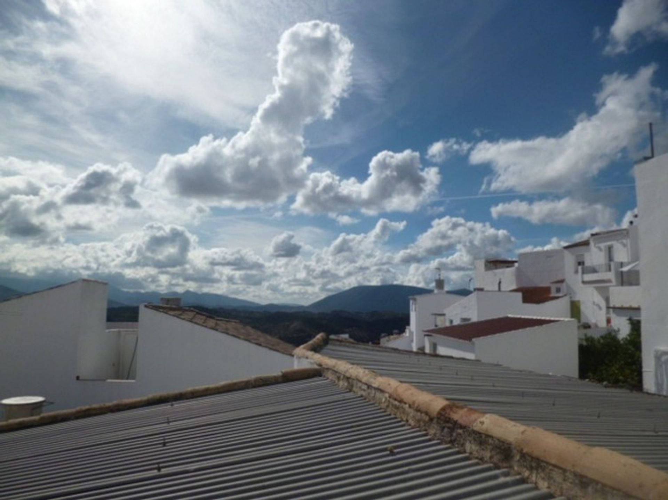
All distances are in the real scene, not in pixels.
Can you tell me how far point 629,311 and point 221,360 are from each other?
20505 millimetres

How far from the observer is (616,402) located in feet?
24.0

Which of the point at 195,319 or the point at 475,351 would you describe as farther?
the point at 475,351

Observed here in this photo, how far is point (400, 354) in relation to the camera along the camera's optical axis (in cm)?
1191

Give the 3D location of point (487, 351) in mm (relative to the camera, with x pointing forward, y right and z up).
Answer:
(19484, 6017, -3975)

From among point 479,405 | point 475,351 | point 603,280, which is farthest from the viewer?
point 603,280

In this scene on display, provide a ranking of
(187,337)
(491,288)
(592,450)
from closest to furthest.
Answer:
1. (592,450)
2. (187,337)
3. (491,288)

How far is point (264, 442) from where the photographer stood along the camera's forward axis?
4.83 meters

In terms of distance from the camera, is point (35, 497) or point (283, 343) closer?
point (35, 497)

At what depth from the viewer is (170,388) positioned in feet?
49.8

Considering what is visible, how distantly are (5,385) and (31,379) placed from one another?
2.73 feet

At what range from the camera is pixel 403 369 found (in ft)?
27.3

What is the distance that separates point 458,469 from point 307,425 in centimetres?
198

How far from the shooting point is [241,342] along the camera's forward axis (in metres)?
14.6

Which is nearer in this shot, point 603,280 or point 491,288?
point 603,280

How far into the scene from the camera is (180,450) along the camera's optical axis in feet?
16.3

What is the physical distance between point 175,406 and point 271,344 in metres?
8.20

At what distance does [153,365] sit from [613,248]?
35.3 meters

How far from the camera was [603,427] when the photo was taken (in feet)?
16.2

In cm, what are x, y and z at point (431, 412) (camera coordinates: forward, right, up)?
(438, 86, -144)

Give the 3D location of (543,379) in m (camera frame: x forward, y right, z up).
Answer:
(9.70, 4.10, -2.53)

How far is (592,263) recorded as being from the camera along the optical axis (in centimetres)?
4078

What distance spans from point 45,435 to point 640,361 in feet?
74.2
